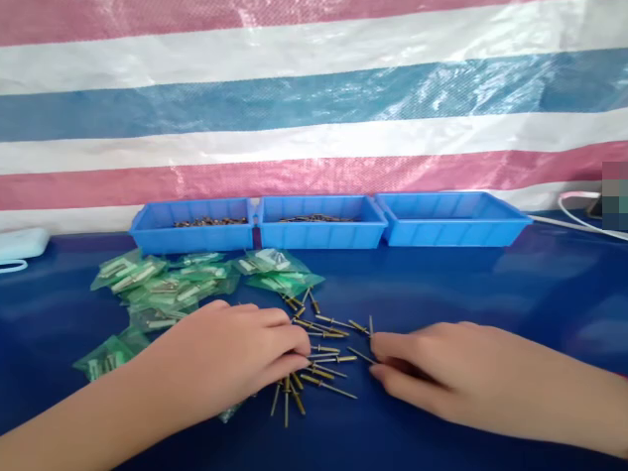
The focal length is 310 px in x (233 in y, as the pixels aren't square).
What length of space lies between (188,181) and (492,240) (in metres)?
0.399

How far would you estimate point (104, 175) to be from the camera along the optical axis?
396 millimetres

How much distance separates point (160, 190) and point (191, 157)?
8.2 centimetres

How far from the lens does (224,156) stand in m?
0.422

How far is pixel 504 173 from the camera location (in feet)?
1.604

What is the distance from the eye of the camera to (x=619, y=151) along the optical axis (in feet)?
1.644

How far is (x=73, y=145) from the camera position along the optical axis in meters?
0.361

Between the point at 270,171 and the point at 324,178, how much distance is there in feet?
0.262

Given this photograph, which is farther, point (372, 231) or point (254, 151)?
point (254, 151)

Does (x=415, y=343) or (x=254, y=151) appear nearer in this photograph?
(x=415, y=343)

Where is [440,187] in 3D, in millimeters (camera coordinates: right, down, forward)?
(171, -91, 487)

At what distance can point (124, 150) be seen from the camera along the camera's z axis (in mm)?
378

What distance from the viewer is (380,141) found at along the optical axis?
43.4cm

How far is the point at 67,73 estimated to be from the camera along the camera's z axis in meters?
0.284

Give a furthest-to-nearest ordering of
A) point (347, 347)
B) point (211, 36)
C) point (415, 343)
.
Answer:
1. point (211, 36)
2. point (347, 347)
3. point (415, 343)

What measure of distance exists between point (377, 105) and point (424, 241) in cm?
22.8

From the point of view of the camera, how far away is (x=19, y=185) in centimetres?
38.1

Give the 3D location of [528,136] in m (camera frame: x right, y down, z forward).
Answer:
(0.257, -0.163, 0.452)

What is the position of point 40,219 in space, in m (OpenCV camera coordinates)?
(-0.426, -0.034, 0.414)

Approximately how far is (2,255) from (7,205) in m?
0.159

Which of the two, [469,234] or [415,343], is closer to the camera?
[415,343]

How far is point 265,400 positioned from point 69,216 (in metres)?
0.449

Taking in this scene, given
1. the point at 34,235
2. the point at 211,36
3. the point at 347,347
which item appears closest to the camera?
the point at 347,347
